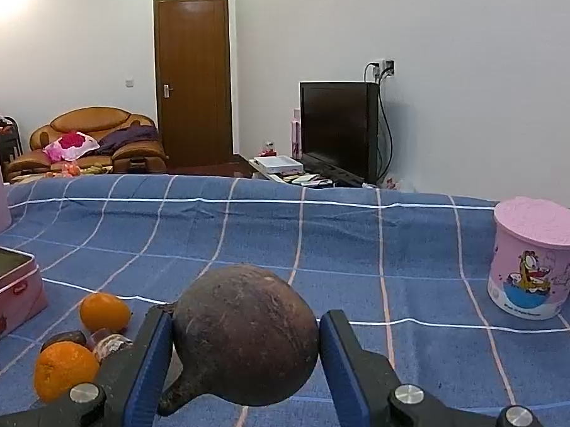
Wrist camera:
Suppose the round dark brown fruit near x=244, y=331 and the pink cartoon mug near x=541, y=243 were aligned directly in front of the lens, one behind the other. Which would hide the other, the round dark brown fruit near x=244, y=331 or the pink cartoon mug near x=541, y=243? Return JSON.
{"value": "the round dark brown fruit"}
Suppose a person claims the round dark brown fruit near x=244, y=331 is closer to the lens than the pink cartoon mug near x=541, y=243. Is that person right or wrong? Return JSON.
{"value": "right"}
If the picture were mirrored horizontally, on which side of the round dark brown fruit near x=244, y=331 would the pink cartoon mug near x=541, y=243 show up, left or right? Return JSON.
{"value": "left"}
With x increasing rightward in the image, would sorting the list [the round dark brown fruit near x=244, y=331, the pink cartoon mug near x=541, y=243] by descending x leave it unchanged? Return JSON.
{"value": "no"}
